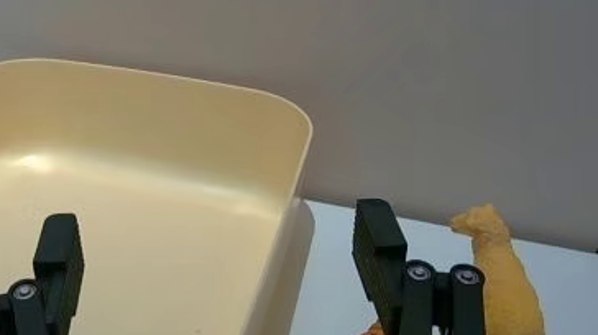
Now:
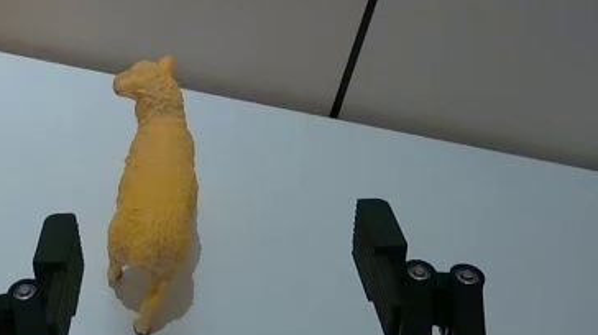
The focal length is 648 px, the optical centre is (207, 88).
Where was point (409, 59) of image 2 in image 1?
out of view
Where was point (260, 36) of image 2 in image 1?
[532, 188]
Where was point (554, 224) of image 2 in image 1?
out of view
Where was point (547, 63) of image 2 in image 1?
out of view
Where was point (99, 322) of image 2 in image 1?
out of view
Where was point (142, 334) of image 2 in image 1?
out of view
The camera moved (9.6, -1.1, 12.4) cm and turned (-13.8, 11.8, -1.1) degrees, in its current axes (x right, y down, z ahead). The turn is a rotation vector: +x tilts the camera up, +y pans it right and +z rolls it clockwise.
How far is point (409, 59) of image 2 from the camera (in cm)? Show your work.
Match in image 1: out of view, so can't triangulate
Depth by eye ≈ 34.5 cm
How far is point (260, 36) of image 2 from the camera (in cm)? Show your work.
Match in image 1: (532, 188)
Lens distortion: small
Without the rotation = (532, 188) rotated by (13.8, -11.8, 1.1) degrees = (376, 33)
Disparity in x = 376 - 260 = 116 px
Pixels from centre = 376 - 207 = 169 px
Depth = (focal length * move right - pixels from centre * move ahead) / disparity = (648 * 9.6 - 169 * 12.4) / 116 = (6220.8 - 2095.6) / 116 = 4125.2 / 116 = 35.6 cm
